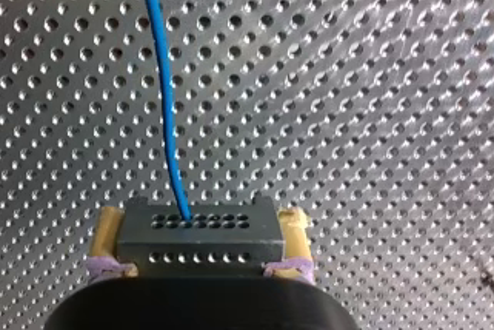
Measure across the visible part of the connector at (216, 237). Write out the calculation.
Actual span ≈ 4.0 cm
Endpoints: (116, 237), (280, 237)
Span in the image = 280 - 116 = 164 px
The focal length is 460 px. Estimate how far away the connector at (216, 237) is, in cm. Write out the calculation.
Distance from the camera = focal length * actual span / span in the image = 460 * 4.0 / 164 = 11.2 cm
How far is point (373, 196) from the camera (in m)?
0.371
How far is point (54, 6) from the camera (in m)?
0.297
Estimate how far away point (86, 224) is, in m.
0.397
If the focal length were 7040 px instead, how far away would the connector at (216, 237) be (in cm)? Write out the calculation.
Distance from the camera = focal length * actual span / span in the image = 7040 * 4.0 / 164 = 171.7 cm
